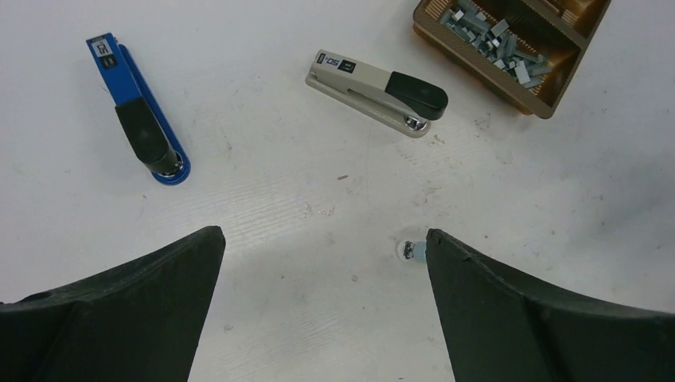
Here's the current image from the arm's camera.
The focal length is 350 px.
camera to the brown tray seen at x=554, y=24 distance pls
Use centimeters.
The depth is 41.0 cm.
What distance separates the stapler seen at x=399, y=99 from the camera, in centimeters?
The depth is 35.2 cm.
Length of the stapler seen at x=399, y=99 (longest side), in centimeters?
Roughly 14.4 cm.
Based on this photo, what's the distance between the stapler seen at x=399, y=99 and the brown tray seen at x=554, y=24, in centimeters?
Straight line: 23.3 cm.
